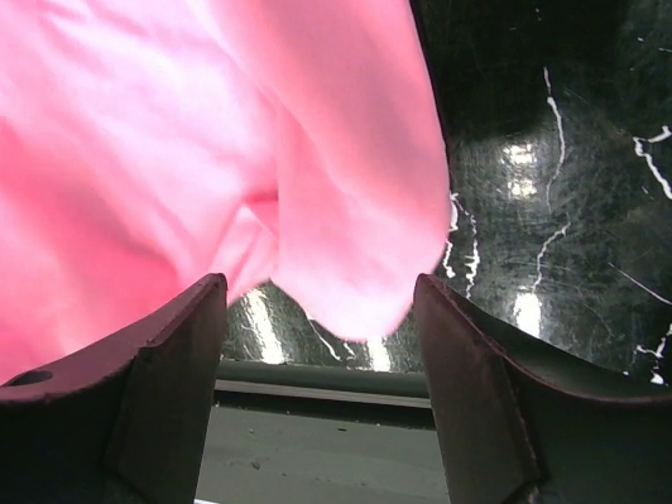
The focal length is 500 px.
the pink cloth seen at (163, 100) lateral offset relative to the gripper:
left 7 centimetres
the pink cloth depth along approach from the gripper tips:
10 centimetres
